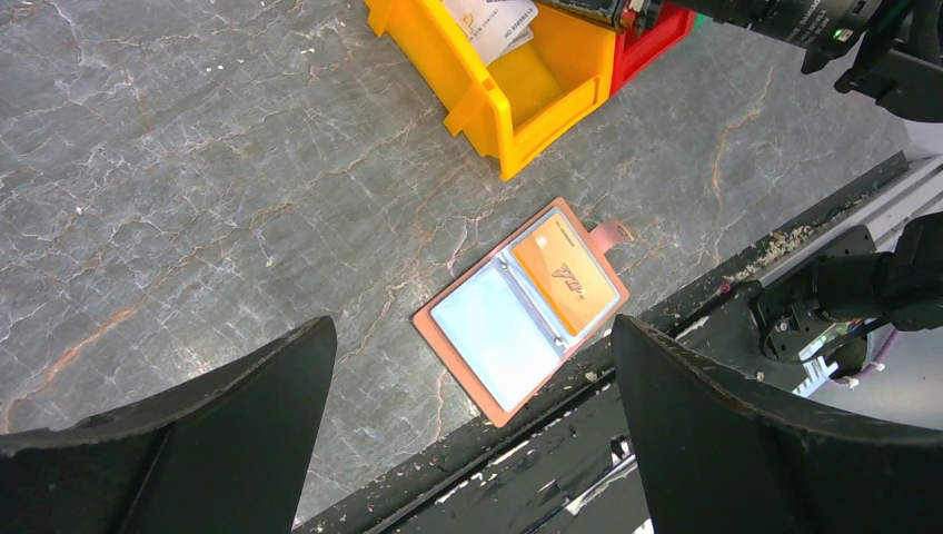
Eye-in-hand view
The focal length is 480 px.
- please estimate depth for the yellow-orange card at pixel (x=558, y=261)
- Around 38.0 cm.
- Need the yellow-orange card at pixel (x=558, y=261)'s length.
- Around 8.7 cm.
